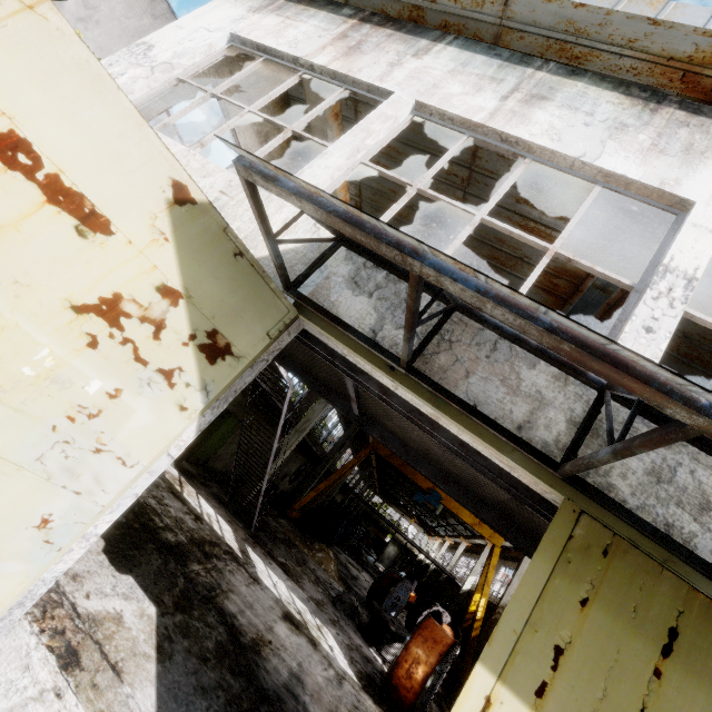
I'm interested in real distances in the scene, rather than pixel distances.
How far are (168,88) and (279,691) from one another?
33.7ft

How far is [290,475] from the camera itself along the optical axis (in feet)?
92.2

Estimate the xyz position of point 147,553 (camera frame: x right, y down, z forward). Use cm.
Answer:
(-365, 345, 623)

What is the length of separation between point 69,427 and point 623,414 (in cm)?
435

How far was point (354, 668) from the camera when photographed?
8.86 m

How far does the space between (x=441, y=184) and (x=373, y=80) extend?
137 inches

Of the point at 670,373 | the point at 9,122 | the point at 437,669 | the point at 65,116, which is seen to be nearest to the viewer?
the point at 670,373

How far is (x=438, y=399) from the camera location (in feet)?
10.2

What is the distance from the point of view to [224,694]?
468 centimetres

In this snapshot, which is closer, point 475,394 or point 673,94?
point 475,394

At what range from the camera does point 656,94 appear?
15.9 ft

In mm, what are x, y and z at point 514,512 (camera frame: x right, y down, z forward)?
(1910, 1883, 4289)

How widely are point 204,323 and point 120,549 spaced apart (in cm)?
500

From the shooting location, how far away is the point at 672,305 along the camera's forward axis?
3.38 meters

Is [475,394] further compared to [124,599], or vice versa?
[124,599]

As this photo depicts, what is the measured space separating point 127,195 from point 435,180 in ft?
24.6

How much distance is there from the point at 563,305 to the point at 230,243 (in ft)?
28.0

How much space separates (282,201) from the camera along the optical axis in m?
4.38

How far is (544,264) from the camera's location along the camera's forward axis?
3.89 meters

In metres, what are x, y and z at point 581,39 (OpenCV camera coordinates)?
(3.23, -4.54, 5.11)

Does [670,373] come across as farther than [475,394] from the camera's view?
No

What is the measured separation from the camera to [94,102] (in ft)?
7.80

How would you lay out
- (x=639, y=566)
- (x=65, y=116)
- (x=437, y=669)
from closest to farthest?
(x=65, y=116) → (x=639, y=566) → (x=437, y=669)
